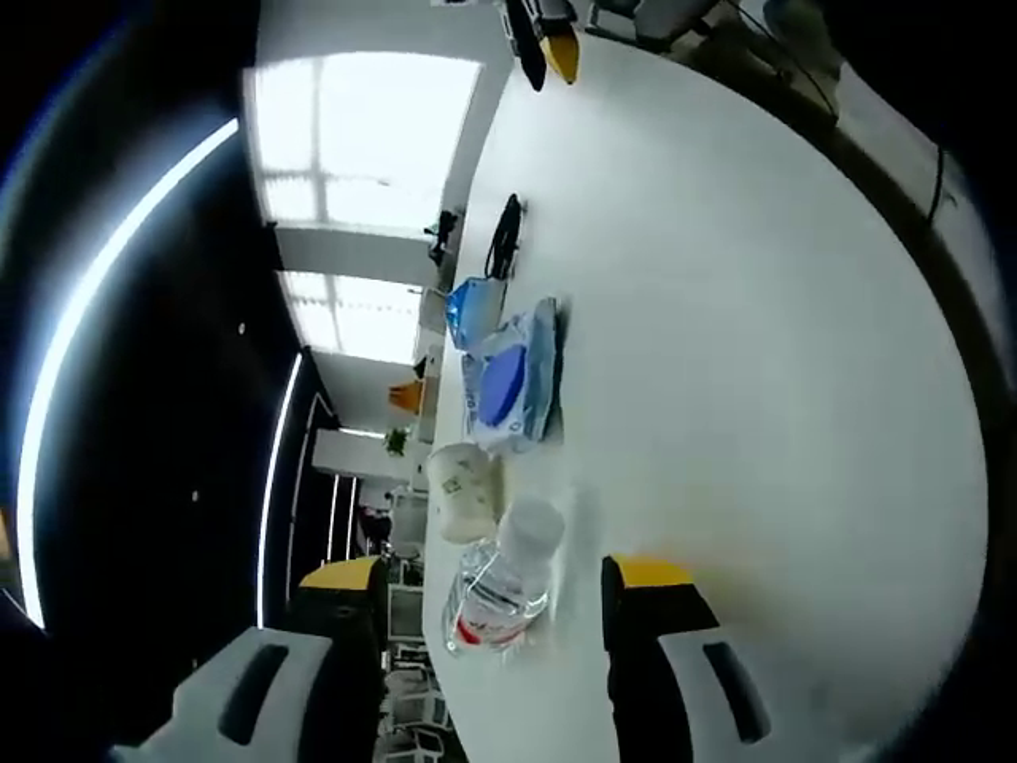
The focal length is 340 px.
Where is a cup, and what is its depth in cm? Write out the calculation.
Pixel: (461, 485)
Edge pixels: (430, 497), (492, 488)
Span in the image = sqrt((492 - 430)^2 + (497 - 488)^2) = 63 px
Actual span: about 6.4 cm
Distance = focal length * actual span / span in the image = 340 * 6.4 / 63 = 34.5 cm
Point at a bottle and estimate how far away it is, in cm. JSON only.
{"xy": [502, 579], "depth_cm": 17.1}
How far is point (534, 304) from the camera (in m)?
0.310
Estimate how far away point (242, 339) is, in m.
2.866
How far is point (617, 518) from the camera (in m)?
0.149
